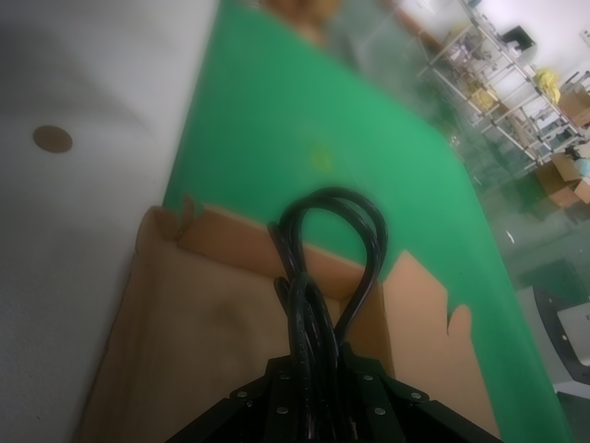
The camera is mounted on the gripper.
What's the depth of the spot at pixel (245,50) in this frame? Looks like 50.7 centimetres.
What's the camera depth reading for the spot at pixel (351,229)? The camera is 43.8 centimetres from the spot at pixel (351,229).
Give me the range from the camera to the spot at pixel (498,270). 61.8 centimetres or so.
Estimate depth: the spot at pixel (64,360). 21.2 centimetres, roughly.
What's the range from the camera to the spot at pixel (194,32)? The spot at pixel (194,32) sits about 46.8 centimetres away.
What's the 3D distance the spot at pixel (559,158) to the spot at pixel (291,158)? Best guess: 546.4 centimetres.
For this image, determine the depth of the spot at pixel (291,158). Looks like 44.0 centimetres.
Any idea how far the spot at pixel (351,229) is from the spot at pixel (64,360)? My estimate is 31.3 centimetres.
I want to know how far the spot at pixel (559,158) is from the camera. Looks like 463.9 centimetres.
